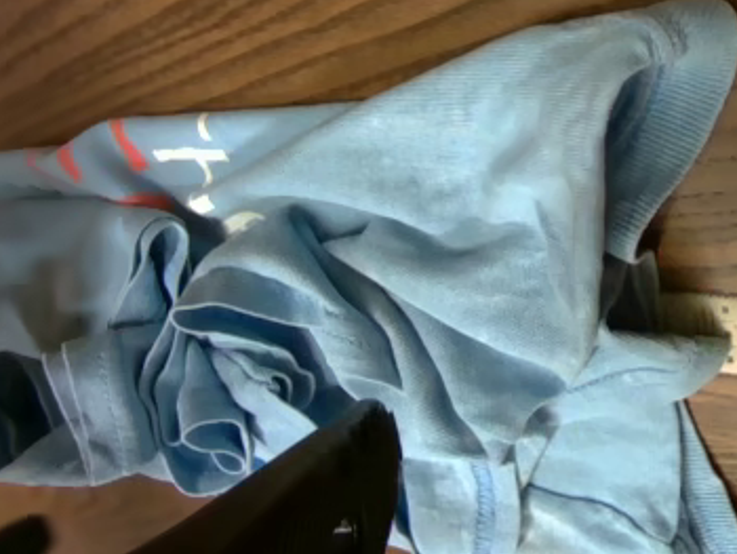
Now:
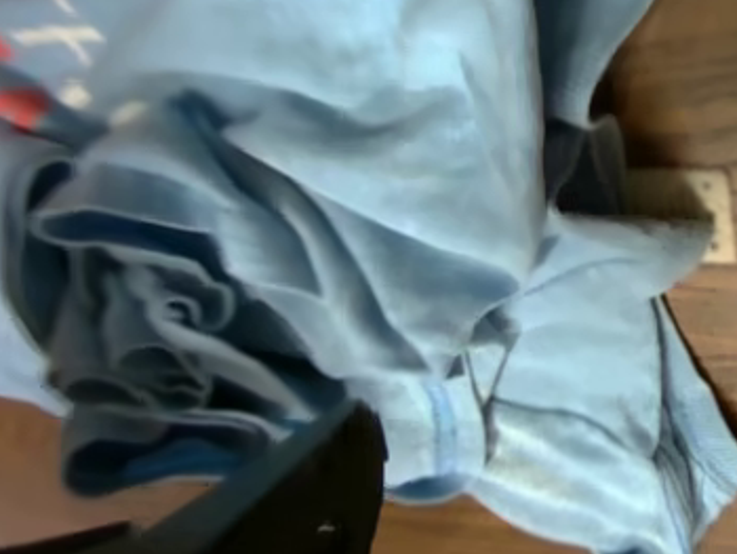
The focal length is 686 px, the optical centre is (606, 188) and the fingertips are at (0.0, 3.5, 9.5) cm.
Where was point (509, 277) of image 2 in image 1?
[558, 379]
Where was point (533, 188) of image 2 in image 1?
[591, 312]
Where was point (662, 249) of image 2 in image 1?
[688, 362]
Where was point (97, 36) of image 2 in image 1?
[223, 157]
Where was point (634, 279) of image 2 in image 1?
[663, 385]
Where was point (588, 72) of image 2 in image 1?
[637, 220]
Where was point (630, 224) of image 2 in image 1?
[663, 340]
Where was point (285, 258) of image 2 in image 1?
[375, 354]
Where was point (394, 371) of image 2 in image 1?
[455, 456]
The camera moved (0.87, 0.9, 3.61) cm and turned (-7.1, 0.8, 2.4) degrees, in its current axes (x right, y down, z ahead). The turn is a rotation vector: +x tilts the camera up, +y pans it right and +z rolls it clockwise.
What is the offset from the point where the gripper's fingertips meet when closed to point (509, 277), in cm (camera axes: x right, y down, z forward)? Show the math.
Same point in image 1: (558, 379)
Lens distortion: small
With the camera's turn undone = (558, 379) rotated by (7.1, -0.8, -2.4) degrees = (556, 292)
Disparity in x = 556 - 509 = 47 px
Pixels from centre = 556 - 606 = -50 px
Depth = (focal length * move right - pixels from centre * move ahead) / disparity = (686 * 0.87 - (-50) * 3.61) / 47 = (596.82 - (-180.5)) / 47 = 777.32 / 47 = 16.5 cm
Right of the camera = (x - centre x) * depth / focal length = (509 - 606) * 16.5 / 686 = -2.3 cm
Down from the camera = (y - centre y) * depth / focal length = (277 - 188) * 16.5 / 686 = 2.1 cm
From the fingertips = (right, down, depth) - fingertips = (-2.3, 2.1, 16.5) - (0.0, 3.5, 9.5) = (-2.3, -1.4, 7.0) cm
Between the fingers? no
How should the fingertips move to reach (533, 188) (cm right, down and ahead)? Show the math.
Same point in image 1: (591, 312)
Lens distortion: small
With the camera's turn undone = (591, 312) rotated by (7.1, -0.8, -2.4) degrees = (585, 226)
Disparity in x = 585 - 533 = 52 px
Pixels from centre = 585 - 606 = -21 px
Depth = (focal length * move right - pixels from centre * move ahead) / disparity = (686 * 0.87 - (-21) * 3.61) / 52 = (596.82 - (-75.81)) / 52 = 672.63 / 52 = 12.9 cm
Right of the camera = (x - centre x) * depth / focal length = (533 - 606) * 12.9 / 686 = -1.4 cm
Down from the camera = (y - centre y) * depth / focal length = (188 - 188) * 12.9 / 686 = 0.0 cm
From the fingertips = (right, down, depth) - fingertips = (-1.4, 0.0, 12.9) - (0.0, 3.5, 9.5) = (-1.4, -3.5, 3.4) cm
Between the fingers? no
